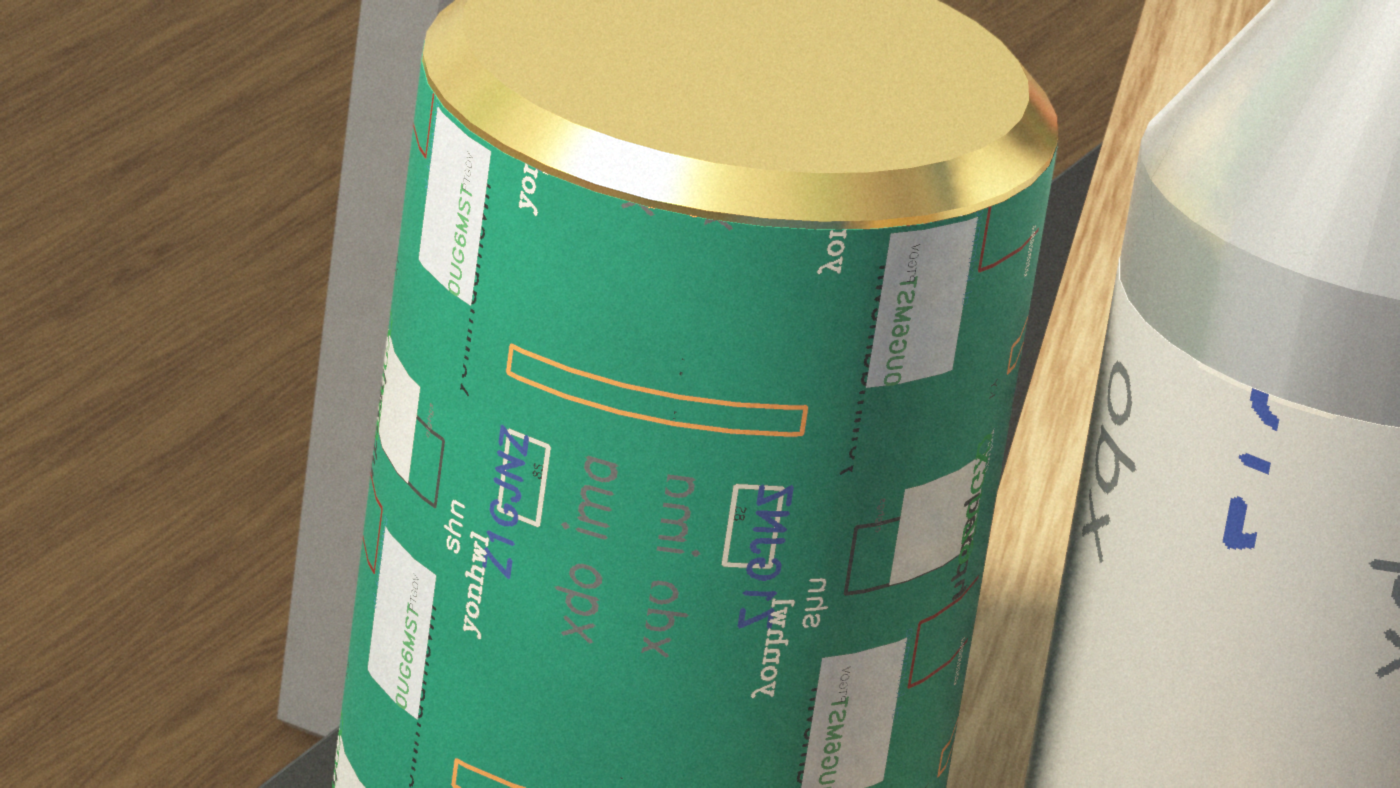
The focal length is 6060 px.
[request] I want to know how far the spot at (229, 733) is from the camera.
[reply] Roughly 2.39 metres.
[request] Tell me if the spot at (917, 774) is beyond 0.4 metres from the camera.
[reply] Yes.
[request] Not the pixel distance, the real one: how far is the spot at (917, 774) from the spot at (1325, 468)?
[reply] Roughly 0.07 metres.
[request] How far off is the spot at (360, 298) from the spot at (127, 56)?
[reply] Roughly 0.70 metres.
